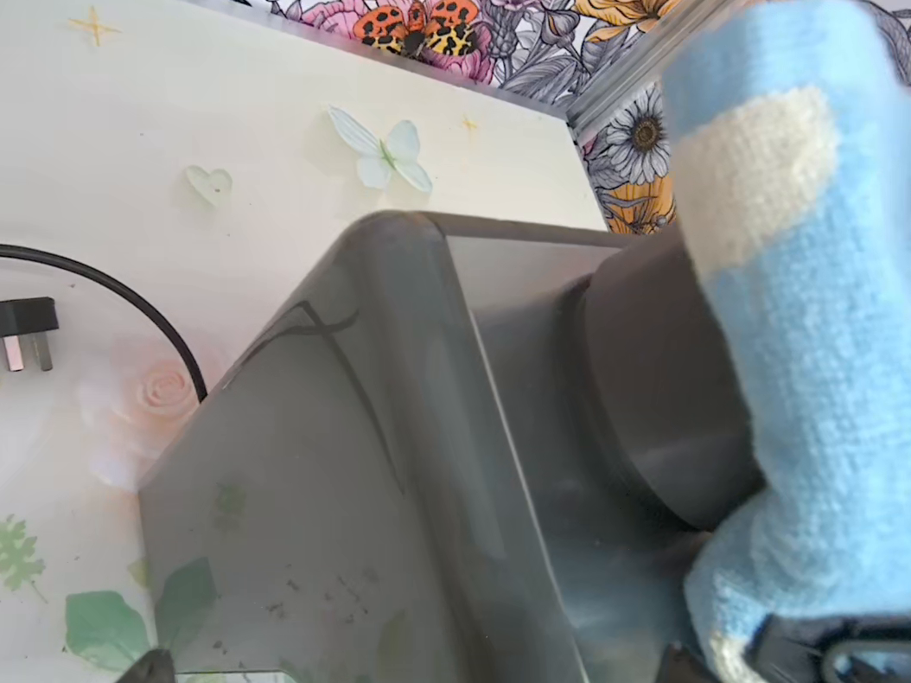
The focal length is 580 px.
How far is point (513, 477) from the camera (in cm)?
12.6
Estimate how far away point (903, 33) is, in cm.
58.2
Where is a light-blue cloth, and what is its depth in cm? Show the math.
Position in the image: (910, 395)
Opposite edges: (858, 5), (885, 612)
Span in pixels = sqrt((885 - 858)^2 + (612 - 5)^2) = 608 px
Actual span: about 9.3 cm
Depth = focal length * actual span / span in pixels = 580 * 9.3 / 608 = 8.9 cm
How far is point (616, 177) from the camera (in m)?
0.846
